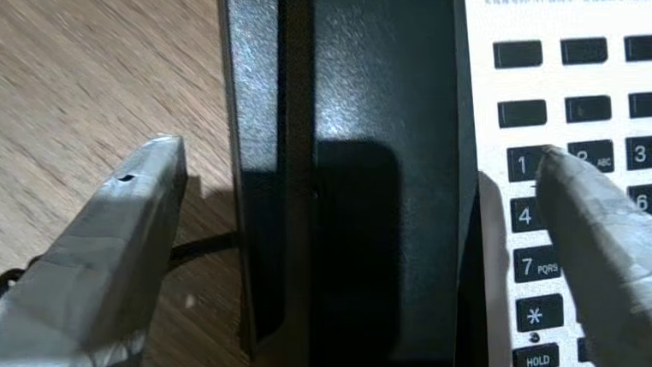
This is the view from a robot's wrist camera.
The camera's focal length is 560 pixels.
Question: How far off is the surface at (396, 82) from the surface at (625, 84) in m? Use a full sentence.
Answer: The actual distance between the surface at (625, 84) and the surface at (396, 82) is close to 0.101 meters.

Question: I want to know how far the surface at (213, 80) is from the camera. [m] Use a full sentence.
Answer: The camera sees the surface at (213, 80) at a depth of 0.195 meters.

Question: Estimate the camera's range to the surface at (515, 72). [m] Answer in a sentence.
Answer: The distance from the camera to the surface at (515, 72) comes out to 0.171 meters.

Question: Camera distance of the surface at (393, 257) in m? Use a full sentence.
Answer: The surface at (393, 257) has a depth from the camera of 0.114 meters.

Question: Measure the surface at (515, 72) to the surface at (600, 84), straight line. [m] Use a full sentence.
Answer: From the surface at (515, 72) to the surface at (600, 84) it is 0.028 meters.

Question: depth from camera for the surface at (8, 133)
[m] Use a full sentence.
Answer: The distance from the camera to the surface at (8, 133) is 0.185 meters.

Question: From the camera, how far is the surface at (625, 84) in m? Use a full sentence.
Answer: The distance between the lens and the surface at (625, 84) is 0.176 meters.

